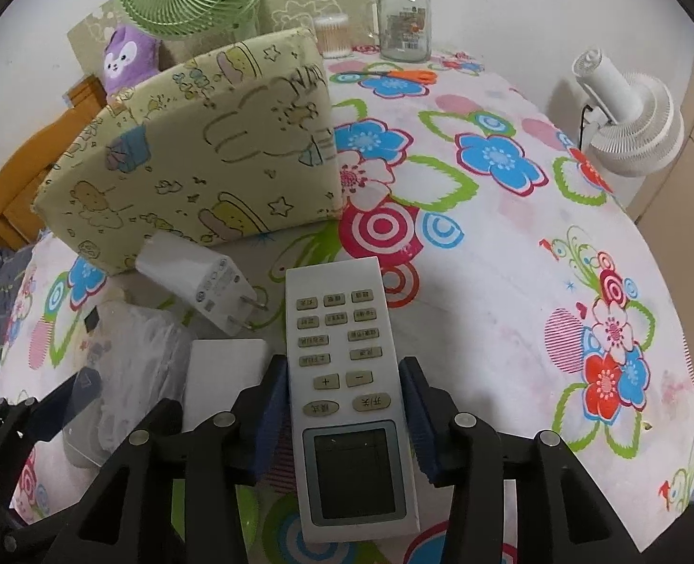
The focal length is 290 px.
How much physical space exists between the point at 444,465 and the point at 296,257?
0.136 m

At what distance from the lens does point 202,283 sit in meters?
0.114

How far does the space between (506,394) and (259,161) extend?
0.164m

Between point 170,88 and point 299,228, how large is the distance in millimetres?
193

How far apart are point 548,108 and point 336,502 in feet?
2.794

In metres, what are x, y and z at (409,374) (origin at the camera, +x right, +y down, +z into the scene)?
(0.023, 0.034, 0.103)

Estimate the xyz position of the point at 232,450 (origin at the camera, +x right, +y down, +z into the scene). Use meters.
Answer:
(-0.031, 0.046, 0.066)

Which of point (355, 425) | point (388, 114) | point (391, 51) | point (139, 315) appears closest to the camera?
point (355, 425)

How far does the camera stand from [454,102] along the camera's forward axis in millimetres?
259

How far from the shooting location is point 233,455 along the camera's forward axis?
2.56 inches

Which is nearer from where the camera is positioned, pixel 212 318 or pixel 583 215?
pixel 212 318

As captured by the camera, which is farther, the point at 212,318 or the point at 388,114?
the point at 388,114

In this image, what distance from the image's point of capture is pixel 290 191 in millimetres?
149

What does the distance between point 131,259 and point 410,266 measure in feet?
0.616

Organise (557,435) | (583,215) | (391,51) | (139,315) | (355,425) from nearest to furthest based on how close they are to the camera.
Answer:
(557,435) → (355,425) → (139,315) → (583,215) → (391,51)

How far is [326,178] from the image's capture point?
0.147m

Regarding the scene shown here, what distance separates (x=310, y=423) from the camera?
9.5cm

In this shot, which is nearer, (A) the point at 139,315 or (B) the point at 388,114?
(A) the point at 139,315

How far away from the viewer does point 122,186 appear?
0.374 feet

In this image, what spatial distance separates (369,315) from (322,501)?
0.075 m

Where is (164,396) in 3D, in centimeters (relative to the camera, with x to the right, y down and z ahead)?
(-8.0, 5.0, 10.3)

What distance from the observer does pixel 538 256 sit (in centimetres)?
15.4

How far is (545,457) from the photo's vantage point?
0.054 metres
